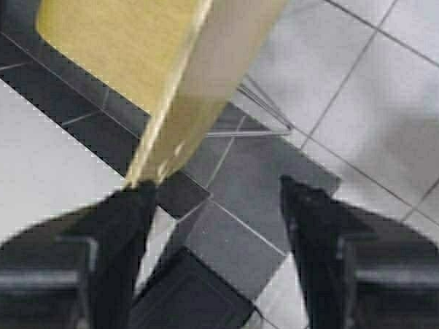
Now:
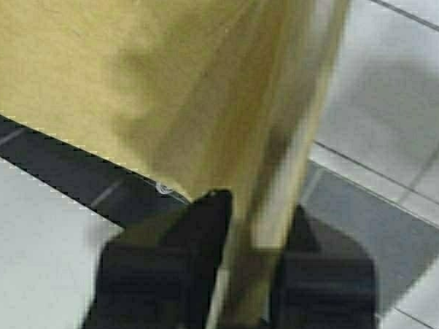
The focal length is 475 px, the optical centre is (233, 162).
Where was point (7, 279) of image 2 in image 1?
[12, 177]
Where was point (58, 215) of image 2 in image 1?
[60, 145]
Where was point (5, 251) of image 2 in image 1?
[14, 159]
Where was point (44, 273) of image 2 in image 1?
[42, 180]
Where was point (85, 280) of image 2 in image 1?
[72, 192]
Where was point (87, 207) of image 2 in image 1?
[84, 144]
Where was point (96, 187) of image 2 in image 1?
[95, 132]
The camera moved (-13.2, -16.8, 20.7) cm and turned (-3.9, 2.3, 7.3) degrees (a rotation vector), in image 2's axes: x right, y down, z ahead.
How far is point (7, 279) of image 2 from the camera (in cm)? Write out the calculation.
Same point in image 1: (12, 177)
Lens distortion: small
Without the rotation = (12, 177) rotated by (3.9, -2.3, -7.3) degrees = (-9, 174)
Shift in y = 174 − 279 = -105 px
Pixels from centre = 174 − 162 = 12 px
Depth = (focal length × move down − pixels from centre × move ahead) ÷ shift = (475 × (-16.8) − 12 × 20.7) ÷ (-105) = (-7980 − 248.4) ÷ (-105) = -8228.4 ÷ (-105) = 78.4 cm
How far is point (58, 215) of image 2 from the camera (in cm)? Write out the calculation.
Same point in image 1: (60, 145)
Lens distortion: small
Without the rotation = (60, 145) rotated by (3.9, -2.3, -7.3) degrees = (35, 136)
Shift in y = 136 − 215 = -79 px
Pixels from centre = 136 − 162 = -26 px
Depth = (focal length × move down − pixels from centre × move ahead) ÷ shift = (475 × (-16.8) − (-26) × 20.7) ÷ (-79) = (-7980 − (-538.2)) ÷ (-79) = -7441.8 ÷ (-79) = 94.2 cm
